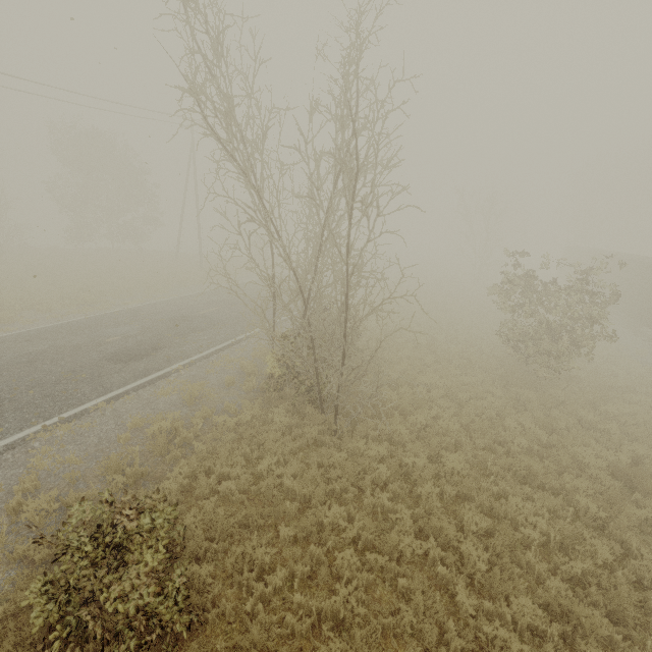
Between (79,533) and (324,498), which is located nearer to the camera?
(79,533)

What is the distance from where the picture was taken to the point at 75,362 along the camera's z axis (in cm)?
1154

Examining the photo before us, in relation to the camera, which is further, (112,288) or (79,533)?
(112,288)

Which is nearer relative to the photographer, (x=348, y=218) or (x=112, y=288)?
(x=348, y=218)

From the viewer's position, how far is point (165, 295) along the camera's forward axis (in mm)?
21156

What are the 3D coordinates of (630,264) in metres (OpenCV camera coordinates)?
(22.30, -4.52, 23.91)

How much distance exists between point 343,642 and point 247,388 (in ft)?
24.9

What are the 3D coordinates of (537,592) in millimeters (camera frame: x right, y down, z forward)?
(3893, 4906, 6004)

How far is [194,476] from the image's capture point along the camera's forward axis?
7.95 metres

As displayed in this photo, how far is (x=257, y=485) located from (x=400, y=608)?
3.69m

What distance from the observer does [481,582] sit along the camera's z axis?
19.6 ft

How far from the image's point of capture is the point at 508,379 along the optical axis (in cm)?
1442

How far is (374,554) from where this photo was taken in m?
6.06

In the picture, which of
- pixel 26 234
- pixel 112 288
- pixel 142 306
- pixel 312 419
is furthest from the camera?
pixel 26 234

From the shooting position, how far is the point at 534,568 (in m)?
6.49

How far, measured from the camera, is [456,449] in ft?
32.6

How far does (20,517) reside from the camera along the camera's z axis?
627 centimetres

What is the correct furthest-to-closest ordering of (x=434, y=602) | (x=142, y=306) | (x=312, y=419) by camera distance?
(x=142, y=306) > (x=312, y=419) > (x=434, y=602)

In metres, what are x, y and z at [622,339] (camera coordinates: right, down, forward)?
(19.54, 0.91, 21.45)

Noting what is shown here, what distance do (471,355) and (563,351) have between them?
4.22 m

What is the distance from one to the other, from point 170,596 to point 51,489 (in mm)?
4501

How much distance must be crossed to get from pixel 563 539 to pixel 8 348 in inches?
705
